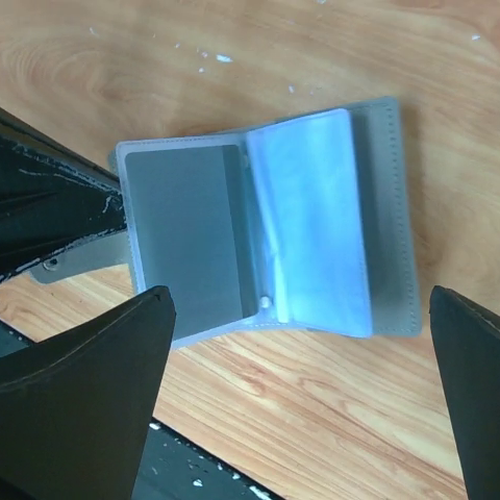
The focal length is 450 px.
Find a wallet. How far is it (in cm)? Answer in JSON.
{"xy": [267, 208], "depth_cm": 21.0}
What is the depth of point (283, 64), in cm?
21.0
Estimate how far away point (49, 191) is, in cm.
16.2
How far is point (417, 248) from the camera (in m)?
0.206
